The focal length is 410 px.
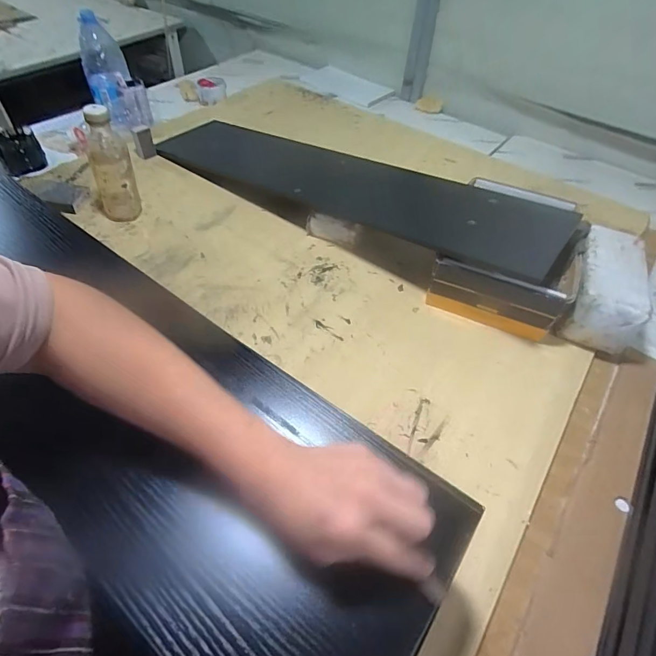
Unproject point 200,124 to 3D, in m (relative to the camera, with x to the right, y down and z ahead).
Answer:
(-0.358, -0.569, 1.162)

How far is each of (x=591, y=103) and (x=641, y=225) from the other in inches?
17.22

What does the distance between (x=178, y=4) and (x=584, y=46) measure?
207.8cm

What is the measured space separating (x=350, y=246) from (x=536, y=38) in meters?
0.835

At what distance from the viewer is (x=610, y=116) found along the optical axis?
1.174 meters

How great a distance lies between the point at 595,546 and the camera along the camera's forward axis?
52.0 centimetres

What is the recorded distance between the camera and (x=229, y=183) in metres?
1.006

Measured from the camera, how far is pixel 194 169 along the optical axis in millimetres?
1072

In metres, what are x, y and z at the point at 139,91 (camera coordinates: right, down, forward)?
(-0.544, -0.684, 1.198)

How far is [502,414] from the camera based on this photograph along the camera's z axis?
0.621 m

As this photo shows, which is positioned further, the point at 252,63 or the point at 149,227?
the point at 252,63

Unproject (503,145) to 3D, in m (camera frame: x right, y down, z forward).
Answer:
(0.529, -0.551, 1.251)

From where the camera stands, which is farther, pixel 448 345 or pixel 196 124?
pixel 196 124

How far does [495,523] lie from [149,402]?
44.2cm

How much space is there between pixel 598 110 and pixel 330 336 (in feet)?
3.570

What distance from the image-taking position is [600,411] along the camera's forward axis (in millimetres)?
647

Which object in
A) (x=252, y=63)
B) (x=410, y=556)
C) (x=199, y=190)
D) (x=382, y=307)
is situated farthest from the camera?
(x=252, y=63)

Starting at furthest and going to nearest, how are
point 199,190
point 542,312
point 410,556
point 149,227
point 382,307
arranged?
point 199,190 > point 149,227 > point 382,307 > point 542,312 > point 410,556

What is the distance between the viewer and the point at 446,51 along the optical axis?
3.971ft

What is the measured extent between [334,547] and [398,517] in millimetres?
47

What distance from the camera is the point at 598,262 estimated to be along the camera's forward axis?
0.698 metres

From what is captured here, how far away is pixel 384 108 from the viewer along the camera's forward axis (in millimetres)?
1451

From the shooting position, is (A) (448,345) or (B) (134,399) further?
(A) (448,345)
